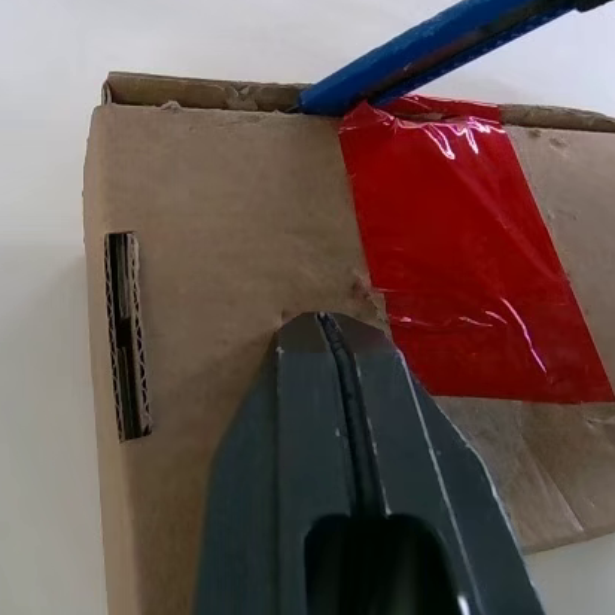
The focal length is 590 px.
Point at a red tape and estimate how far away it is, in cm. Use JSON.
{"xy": [487, 325], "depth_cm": 11.2}
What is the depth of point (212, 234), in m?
0.104
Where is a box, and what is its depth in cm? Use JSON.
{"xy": [222, 183], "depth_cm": 10.9}
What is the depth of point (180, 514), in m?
0.082
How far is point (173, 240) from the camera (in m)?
0.101
